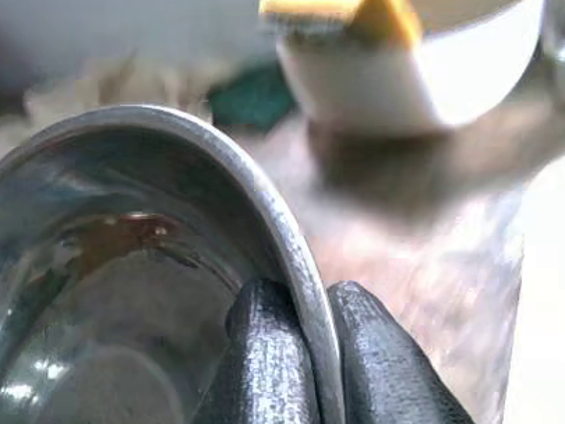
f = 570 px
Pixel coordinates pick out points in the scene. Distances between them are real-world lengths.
dist point <461, 321> to point <406, 253>? A rough figure will do. -> Just about 4 cm.
Find the distance between point <123, 223> and the camera. A rough figure will do. -> Close to 15 cm.
Quick one: point <4, 180> or point <279, 336>, which is farther out from the camera? -> Farther: point <4, 180>
So is point <461, 321> further from the camera than 30 cm, would you say? (Y/N) -> N.
How far does the camera sit from point <96, 292>? A rough figure will do. -> Its depth is about 16 cm.
